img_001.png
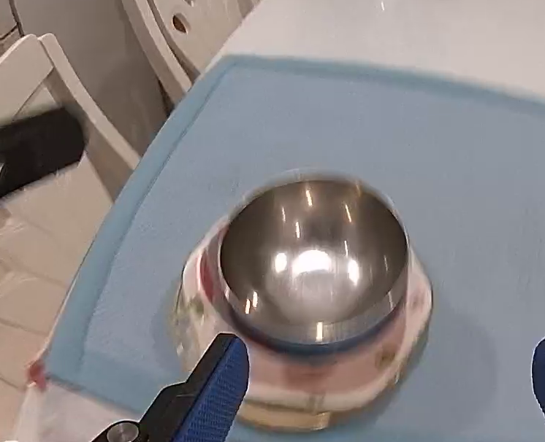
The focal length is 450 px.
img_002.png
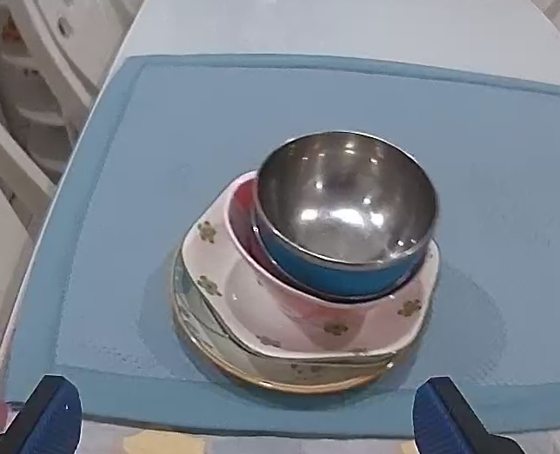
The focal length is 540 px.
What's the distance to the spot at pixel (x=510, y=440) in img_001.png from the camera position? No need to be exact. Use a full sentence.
The spot at pixel (x=510, y=440) in img_001.png appears at a camera distance of 28 cm.
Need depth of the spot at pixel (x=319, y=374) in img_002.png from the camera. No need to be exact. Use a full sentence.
Along the camera's viewing axis, the spot at pixel (x=319, y=374) in img_002.png is 33 cm out.
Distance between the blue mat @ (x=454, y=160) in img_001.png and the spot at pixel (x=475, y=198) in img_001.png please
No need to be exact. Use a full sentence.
From the blue mat @ (x=454, y=160) in img_001.png to the spot at pixel (x=475, y=198) in img_001.png it is 6 cm.
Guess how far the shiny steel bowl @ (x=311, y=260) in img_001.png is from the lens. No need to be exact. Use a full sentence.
The distance between the lens and the shiny steel bowl @ (x=311, y=260) in img_001.png is 30 cm.
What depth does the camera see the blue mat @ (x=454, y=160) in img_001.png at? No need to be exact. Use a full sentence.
The blue mat @ (x=454, y=160) in img_001.png has a depth from the camera of 47 cm.
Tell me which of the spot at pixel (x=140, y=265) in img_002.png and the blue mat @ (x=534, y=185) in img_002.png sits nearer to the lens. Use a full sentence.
Of the two, the spot at pixel (x=140, y=265) in img_002.png and the blue mat @ (x=534, y=185) in img_002.png, the one nearest the camera is the spot at pixel (x=140, y=265) in img_002.png.
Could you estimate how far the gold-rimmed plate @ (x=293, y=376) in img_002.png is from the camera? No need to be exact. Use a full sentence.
The gold-rimmed plate @ (x=293, y=376) in img_002.png lies at roughly 33 cm from the camera.
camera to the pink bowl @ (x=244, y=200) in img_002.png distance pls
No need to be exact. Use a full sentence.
The z-distance from the camera to the pink bowl @ (x=244, y=200) in img_002.png is 34 cm.
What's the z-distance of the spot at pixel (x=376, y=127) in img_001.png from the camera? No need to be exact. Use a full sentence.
Along the camera's viewing axis, the spot at pixel (x=376, y=127) in img_001.png is 51 cm out.
